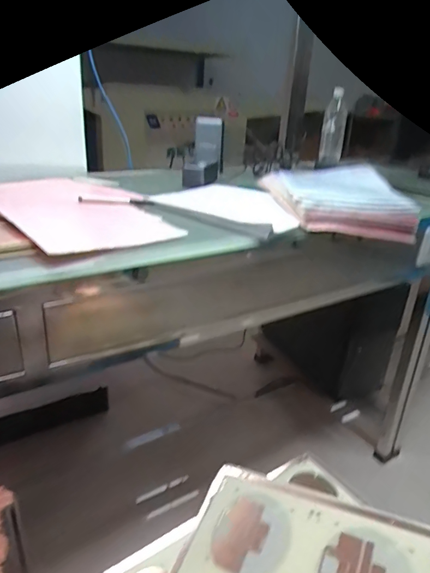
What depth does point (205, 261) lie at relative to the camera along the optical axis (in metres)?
0.654

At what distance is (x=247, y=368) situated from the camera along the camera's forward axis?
62.93 inches

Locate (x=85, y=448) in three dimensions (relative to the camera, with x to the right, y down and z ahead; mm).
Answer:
(-336, 421, 1120)

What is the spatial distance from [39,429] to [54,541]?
1.126 ft

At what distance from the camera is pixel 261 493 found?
0.367m

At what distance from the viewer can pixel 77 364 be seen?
577 millimetres

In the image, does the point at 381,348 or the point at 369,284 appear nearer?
the point at 369,284

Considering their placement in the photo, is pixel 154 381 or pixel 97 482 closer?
pixel 97 482

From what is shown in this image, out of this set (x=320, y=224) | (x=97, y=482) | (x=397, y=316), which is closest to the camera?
(x=320, y=224)

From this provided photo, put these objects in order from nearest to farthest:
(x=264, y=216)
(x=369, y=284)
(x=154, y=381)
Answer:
(x=369, y=284) → (x=264, y=216) → (x=154, y=381)

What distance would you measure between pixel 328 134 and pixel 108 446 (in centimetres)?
109.5

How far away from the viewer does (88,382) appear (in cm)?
123.4

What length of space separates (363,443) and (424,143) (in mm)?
1007

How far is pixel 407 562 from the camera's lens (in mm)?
293

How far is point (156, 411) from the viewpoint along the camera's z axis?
1497mm

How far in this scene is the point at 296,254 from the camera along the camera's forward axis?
719 mm

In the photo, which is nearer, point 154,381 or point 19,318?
point 19,318

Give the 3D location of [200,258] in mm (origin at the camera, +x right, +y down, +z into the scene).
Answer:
(-22, -41, 644)

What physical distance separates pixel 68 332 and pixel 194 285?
0.203 meters

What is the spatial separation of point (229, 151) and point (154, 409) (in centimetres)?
89.2

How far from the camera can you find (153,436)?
1.143 meters

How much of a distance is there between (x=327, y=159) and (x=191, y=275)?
34.85 inches

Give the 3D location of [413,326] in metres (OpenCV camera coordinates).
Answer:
(0.481, 0.096, 1.047)
